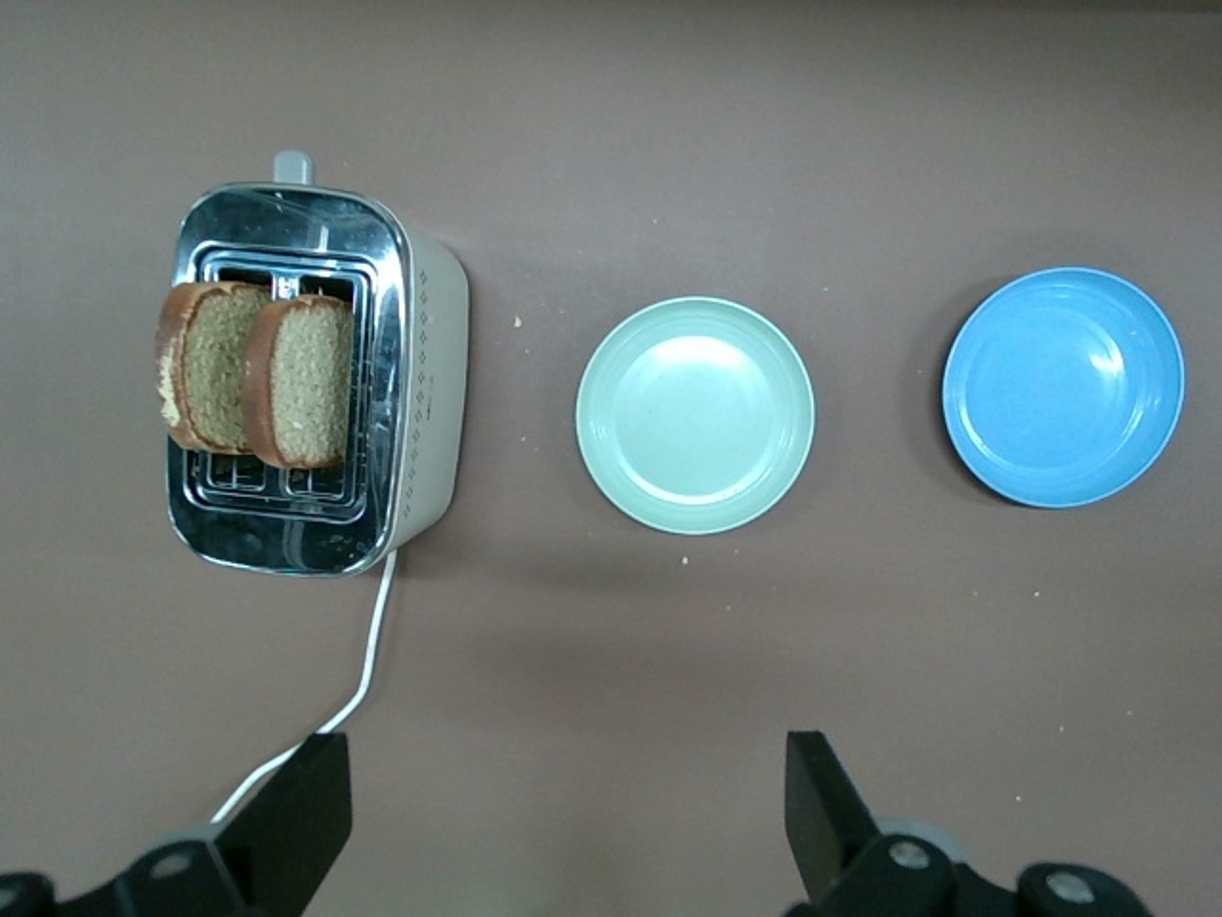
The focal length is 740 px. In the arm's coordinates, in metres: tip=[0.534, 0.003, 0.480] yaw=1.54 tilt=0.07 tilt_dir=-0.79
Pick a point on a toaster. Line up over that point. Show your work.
Toaster: at (430, 392)
Spot straight below the gripper: (632, 461)
Error right in the picture ≈ -0.141 m
Error up in the picture ≈ 0.067 m
Picture right, in the arm's axes = (cos(yaw), sin(yaw)) = (cos(1.54), sin(1.54)) = (0.031, 1.000)
Picture up, in the arm's axes = (-sin(yaw), cos(yaw)) = (-1.000, 0.031)
Move = error right × picture right + error up × picture up = -0.141 × (0.031, 1.000) + 0.067 × (-1.000, 0.031) = (-0.071, -0.139) m
Goal = tip + move = (0.534, 0.003) + (-0.071, -0.139) = (0.463, -0.136) m
Distance to move = √((-0.071)² + (-0.139)²) = 0.156 m
Lined up before moving (within 0.02 m)? 0.156 ≥ 0.02, so no
